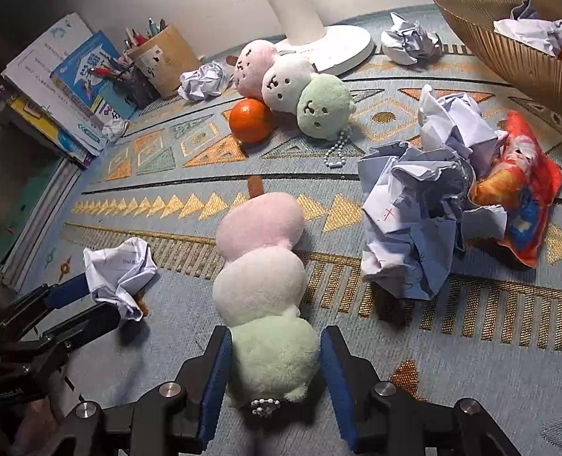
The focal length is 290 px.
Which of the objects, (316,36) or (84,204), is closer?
(316,36)

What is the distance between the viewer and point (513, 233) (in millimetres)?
104

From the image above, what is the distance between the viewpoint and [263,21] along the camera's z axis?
37.0cm

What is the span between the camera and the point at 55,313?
0.900 feet

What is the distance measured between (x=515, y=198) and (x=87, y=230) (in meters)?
0.432

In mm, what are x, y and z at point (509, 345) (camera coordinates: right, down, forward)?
(106, 50, 93)

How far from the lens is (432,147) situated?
0.130 m

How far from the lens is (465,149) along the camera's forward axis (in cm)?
11.8

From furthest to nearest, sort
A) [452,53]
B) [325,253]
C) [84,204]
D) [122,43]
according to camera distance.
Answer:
[122,43]
[84,204]
[452,53]
[325,253]

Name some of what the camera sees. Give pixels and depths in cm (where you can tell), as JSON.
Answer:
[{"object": "red snack bag", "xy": [519, 190]}, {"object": "woven basket", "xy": [528, 54]}, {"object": "orange", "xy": [252, 120], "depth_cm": 22.5}, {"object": "large paper wad", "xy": [420, 218], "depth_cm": 10.2}]

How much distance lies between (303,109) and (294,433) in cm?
20.4

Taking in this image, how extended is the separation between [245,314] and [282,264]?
0.030m

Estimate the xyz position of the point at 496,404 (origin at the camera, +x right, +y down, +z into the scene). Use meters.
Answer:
(0.096, 0.073, 0.082)

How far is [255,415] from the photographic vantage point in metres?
0.125

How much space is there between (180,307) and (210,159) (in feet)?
0.488

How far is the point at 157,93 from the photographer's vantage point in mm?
506

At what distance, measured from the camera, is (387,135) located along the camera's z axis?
7.64 inches

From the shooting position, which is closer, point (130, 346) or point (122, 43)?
point (130, 346)
